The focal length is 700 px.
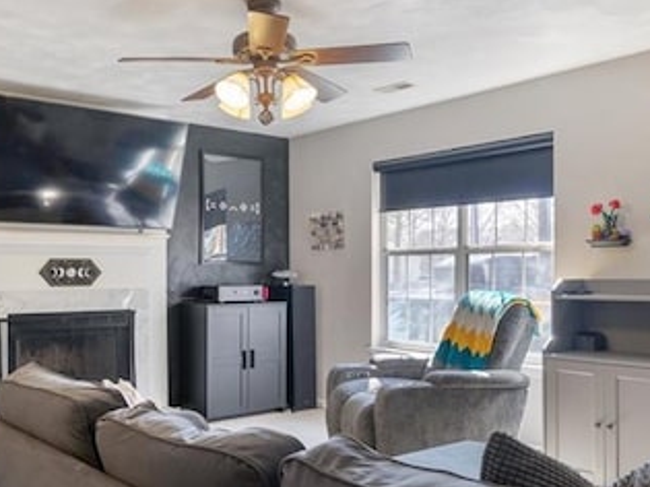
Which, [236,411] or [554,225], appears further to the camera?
[236,411]

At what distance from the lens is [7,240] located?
15.7 ft

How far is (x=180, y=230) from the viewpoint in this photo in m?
5.92

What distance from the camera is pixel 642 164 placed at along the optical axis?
4.31 metres

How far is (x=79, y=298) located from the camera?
5205 mm

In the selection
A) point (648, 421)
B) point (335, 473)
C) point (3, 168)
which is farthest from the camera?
point (3, 168)

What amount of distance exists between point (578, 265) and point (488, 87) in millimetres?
1369

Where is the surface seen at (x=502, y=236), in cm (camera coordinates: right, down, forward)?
(127, -4, 523)

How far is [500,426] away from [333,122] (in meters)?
2.97

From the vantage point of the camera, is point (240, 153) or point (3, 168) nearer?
point (3, 168)

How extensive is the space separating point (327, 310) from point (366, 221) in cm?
88

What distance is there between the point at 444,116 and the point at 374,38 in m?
1.64

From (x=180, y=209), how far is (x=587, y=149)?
318 centimetres

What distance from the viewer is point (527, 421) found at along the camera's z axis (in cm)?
482

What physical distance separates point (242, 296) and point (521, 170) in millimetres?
2394

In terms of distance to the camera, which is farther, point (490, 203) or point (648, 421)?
point (490, 203)

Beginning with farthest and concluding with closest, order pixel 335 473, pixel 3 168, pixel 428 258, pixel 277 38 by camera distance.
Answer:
pixel 428 258 > pixel 3 168 > pixel 277 38 > pixel 335 473

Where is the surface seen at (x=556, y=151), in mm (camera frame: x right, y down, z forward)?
(1472, -580, 4701)

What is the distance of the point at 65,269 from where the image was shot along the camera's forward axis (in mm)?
5152

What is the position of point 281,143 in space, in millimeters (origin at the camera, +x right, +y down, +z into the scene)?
(-416, -923, 6609)

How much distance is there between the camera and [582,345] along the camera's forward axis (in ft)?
14.3

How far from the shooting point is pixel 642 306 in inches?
168

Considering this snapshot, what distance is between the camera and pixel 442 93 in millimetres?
5145
